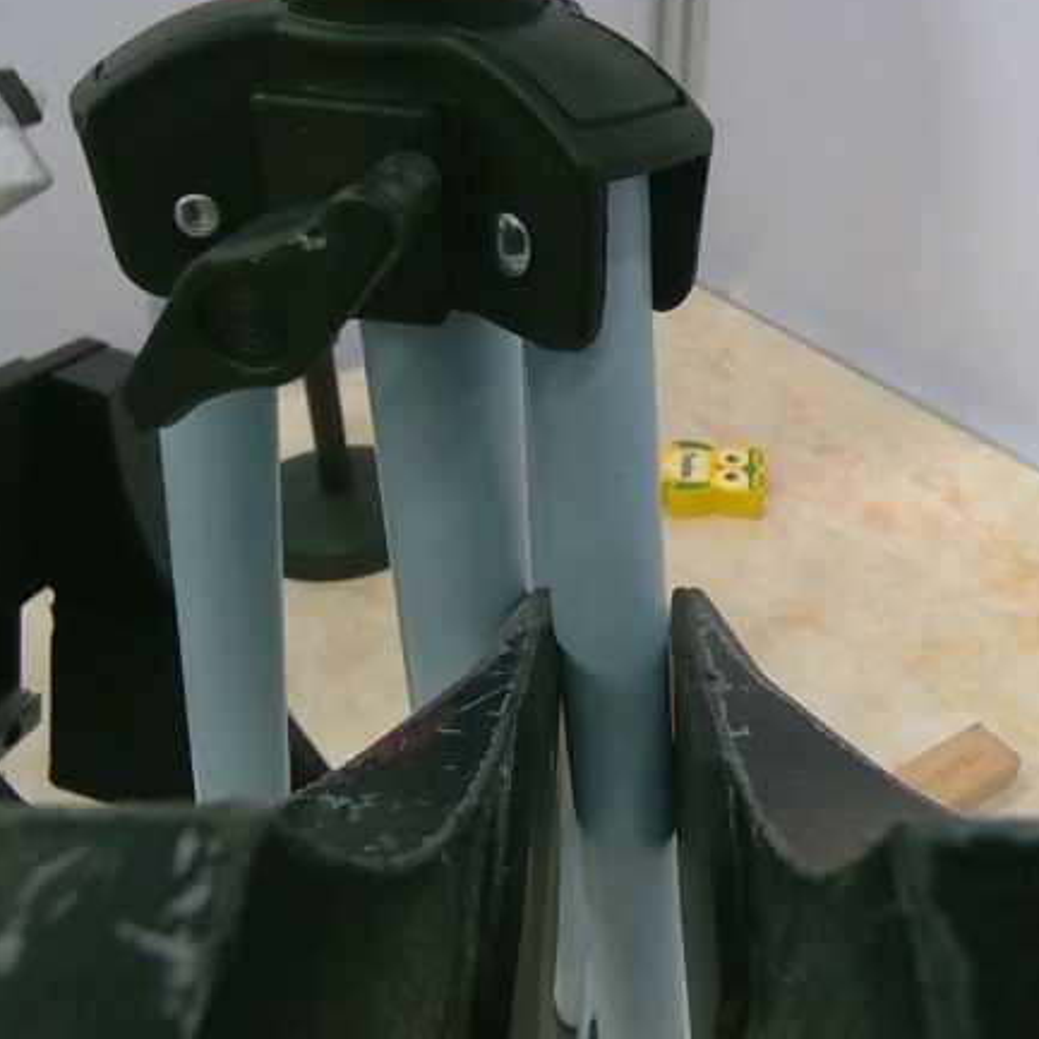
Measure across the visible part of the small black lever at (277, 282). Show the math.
Physical size: about 1.4 cm
Endpoints: (242, 229), (323, 351)
Size in pixels = sqrt((323 - 242)^2 + (351 - 229)^2) = 146 px
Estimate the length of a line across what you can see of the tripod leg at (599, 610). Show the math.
Physical size: about 1.3 cm
Endpoints: (555, 613), (665, 608)
Size in pixels = sqrt((665 - 555)^2 + (613 - 608)^2) = 110 px
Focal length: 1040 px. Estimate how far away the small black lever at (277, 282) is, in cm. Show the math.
Depth = focal length * physical size / size in pixels = 1040 * 1.4 / 146 = 10.0 cm
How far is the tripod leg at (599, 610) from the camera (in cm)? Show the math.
Depth = focal length * physical size / size in pixels = 1040 * 1.3 / 110 = 12.3 cm
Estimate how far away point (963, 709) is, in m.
0.466
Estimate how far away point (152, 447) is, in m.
0.198
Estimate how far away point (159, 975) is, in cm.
3.1
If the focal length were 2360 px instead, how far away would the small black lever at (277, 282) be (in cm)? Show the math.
Depth = focal length * physical size / size in pixels = 2360 * 1.4 / 146 = 22.6 cm
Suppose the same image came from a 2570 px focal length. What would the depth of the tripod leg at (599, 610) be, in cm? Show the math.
Depth = focal length * physical size / size in pixels = 2570 * 1.3 / 110 = 30.4 cm
